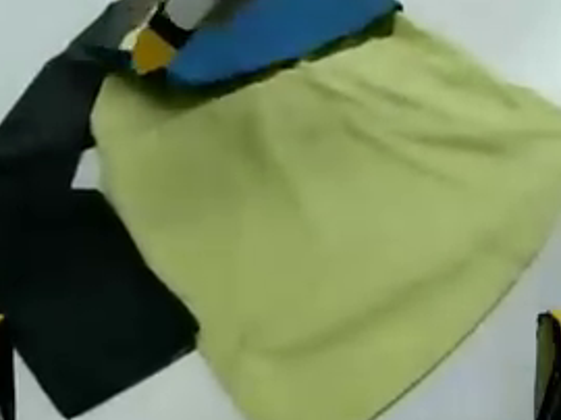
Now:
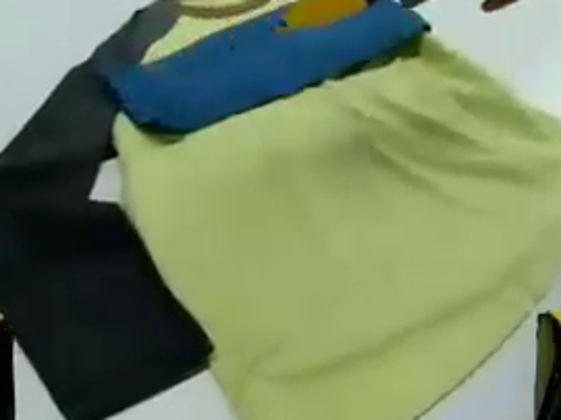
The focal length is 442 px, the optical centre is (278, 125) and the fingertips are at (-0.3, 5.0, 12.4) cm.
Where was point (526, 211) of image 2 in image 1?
[504, 180]
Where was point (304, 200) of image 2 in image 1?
[283, 178]
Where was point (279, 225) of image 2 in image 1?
[260, 203]
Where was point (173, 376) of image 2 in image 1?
[162, 358]
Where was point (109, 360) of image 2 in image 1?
[99, 347]
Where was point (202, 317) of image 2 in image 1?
[187, 297]
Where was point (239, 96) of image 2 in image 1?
[216, 78]
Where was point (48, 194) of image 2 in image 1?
[30, 185]
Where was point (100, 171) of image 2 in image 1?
[80, 160]
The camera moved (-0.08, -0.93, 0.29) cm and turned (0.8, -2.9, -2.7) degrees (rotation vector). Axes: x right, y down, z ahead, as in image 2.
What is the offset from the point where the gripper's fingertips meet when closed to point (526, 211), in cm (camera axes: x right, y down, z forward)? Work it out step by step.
Match in image 1: (504, 180)
Lens distortion: too large to triangulate
Depth: about 28.3 cm
Right of the camera: about 18.2 cm
Down from the camera: about 6.2 cm
Offset = (right, down, depth) - fingertips = (18.2, 6.2, 28.3) - (-0.3, 5.0, 12.4) = (18.5, 1.2, 15.9) cm
Would closing now pinch that exact spot? no
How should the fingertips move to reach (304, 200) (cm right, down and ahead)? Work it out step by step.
Match in image 1: (283, 178)
Lens distortion: small
Without the rotation = (283, 178) rotated by (-0.8, 2.9, 2.7) degrees = (303, 185)
Shift in y = 185 - 200 = -15 px
Pixels from centre = 185 - 125 = 60 px
Depth = (focal length * move down - pixels from centre * move ahead) / shift = (442 * (-0.93) - 60 * 0.29) / (-15) = (-411.06 - 17.4) / (-15) = -428.46 / (-15) = 28.6 cm
Right of the camera = (x - centre x) * depth / focal length = (304 - 278) * 28.6 / 442 = 1.7 cm
Down from the camera = (y - centre y) * depth / focal length = (200 - 125) * 28.6 / 442 = 4.9 cm
Offset = (right, down, depth) - fingertips = (1.7, 4.9, 28.6) - (-0.3, 5.0, 12.4) = (2.0, -0.1, 16.2) cm
Would closing now pinch that exact spot? no
